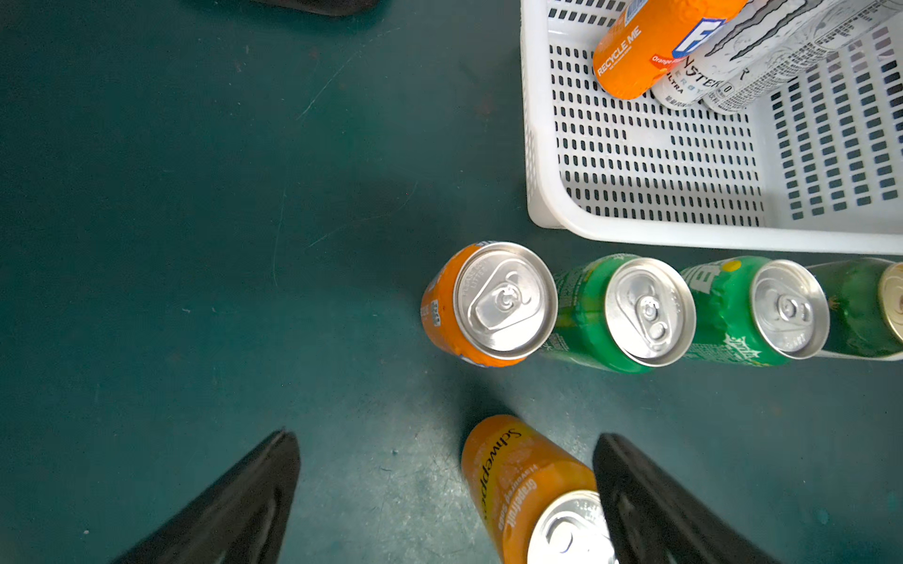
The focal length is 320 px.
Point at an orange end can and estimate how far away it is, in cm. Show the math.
Position in the image: (490, 296)
Opposite edges: (445, 265), (540, 346)
Size in the image = √((540 - 445)² + (346 - 265)²) = 125 px
True size ≈ 6.0 cm
Distance = focal length · true size / size in the image = 320 · 6.0 / 125 = 15.4 cm
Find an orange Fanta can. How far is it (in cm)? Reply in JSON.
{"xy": [660, 30], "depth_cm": 24.7}
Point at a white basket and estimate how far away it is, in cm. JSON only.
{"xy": [785, 177], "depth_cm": 32.0}
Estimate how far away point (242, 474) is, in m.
0.077
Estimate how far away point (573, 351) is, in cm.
19.4
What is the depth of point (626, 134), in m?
0.317
